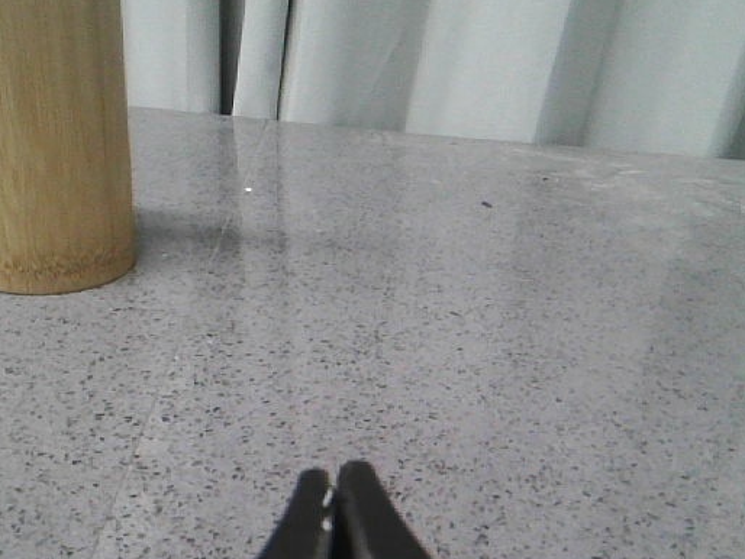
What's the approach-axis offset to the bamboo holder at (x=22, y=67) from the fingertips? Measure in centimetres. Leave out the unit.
18.7
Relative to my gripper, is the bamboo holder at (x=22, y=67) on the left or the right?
left
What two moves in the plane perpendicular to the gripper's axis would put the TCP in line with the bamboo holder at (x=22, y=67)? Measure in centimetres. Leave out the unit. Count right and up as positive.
[-11.7, 6.8]
